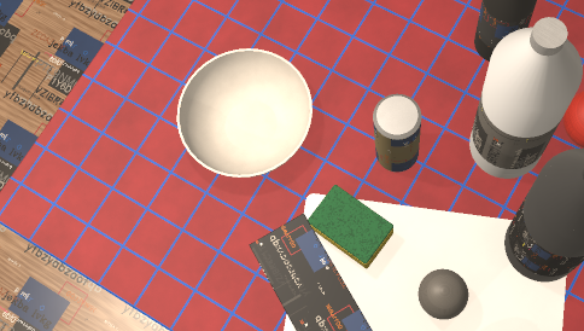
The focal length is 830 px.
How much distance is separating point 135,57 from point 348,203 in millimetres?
359

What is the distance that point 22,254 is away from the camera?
1823 millimetres

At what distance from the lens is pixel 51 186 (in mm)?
1071

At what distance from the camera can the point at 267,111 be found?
3.481 ft

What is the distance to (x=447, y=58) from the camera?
105.7cm

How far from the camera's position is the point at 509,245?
941 millimetres

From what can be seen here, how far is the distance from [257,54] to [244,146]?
0.382 ft

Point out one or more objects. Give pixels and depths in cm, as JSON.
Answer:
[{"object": "bottle", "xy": [524, 98], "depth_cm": 77.5}, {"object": "bowl", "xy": [244, 112], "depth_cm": 106.4}, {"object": "box", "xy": [323, 312], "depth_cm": 75.7}]

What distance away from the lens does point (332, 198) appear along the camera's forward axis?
38.66 inches

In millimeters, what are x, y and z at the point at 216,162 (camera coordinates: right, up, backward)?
(-93, 4, -1028)

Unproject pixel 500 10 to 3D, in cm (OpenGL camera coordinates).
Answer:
(23.2, 17.3, -91.9)

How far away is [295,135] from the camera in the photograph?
1.031 meters

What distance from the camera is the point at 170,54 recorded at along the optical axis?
1.106 meters

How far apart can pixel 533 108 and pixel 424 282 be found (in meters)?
0.256

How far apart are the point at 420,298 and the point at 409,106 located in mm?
218
